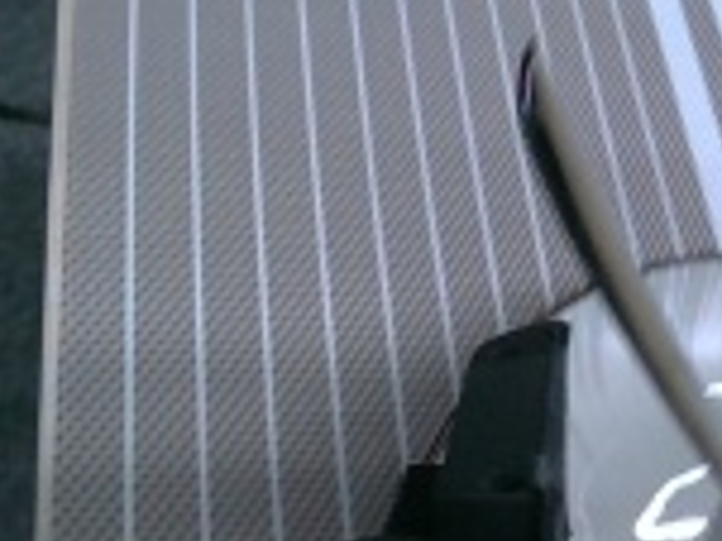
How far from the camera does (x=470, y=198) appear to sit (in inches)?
9.87

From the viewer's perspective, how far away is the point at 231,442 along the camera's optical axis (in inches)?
8.18

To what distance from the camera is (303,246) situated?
23.5cm

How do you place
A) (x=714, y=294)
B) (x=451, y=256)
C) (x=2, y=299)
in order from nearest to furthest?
(x=714, y=294) < (x=451, y=256) < (x=2, y=299)

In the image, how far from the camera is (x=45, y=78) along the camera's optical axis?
107.7cm

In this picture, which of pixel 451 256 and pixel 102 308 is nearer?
pixel 102 308

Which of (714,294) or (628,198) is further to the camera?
(628,198)

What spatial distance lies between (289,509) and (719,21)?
7.91 inches

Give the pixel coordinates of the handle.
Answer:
[652,323]

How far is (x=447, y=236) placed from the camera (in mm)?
243

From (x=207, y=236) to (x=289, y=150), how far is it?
3.1cm

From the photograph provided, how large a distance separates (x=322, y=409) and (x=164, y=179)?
0.06 meters

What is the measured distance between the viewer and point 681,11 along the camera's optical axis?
12.01 inches

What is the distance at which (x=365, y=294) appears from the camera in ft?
0.76

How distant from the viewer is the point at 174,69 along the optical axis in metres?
0.25

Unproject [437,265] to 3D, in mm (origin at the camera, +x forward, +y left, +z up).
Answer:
(239, -18, 1)

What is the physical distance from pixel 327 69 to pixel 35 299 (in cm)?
74.0

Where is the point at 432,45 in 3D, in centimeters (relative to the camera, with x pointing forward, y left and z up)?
(27.5, -2.0, 5.8)
